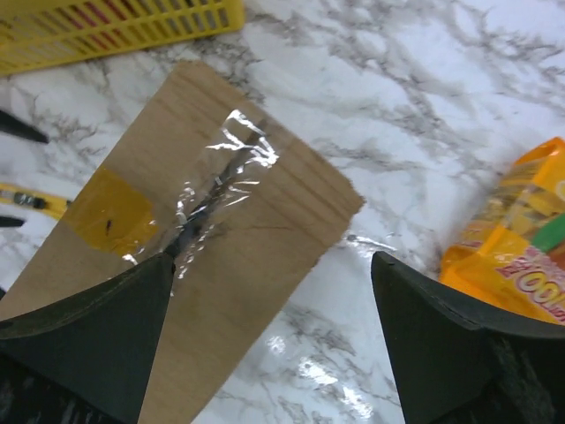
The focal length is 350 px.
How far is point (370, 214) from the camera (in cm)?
40.0
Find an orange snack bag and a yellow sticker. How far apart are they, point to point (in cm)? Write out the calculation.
Orange snack bag: at (505, 261), depth ~ 31.3 cm
Yellow sticker: at (110, 215), depth ~ 23.3 cm
Gap in the image plane ~ 32.1 cm
Depth gap = 31.3 - 23.3 = 8.0 cm
Straight-line distance = sqrt(gap in the image plane**2 + depth gap**2) = sqrt(32.1**2 + 8.0**2) = 33.1 cm
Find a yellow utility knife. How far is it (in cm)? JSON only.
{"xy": [51, 205], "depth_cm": 42.5}
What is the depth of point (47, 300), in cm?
23.5
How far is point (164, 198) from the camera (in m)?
0.231
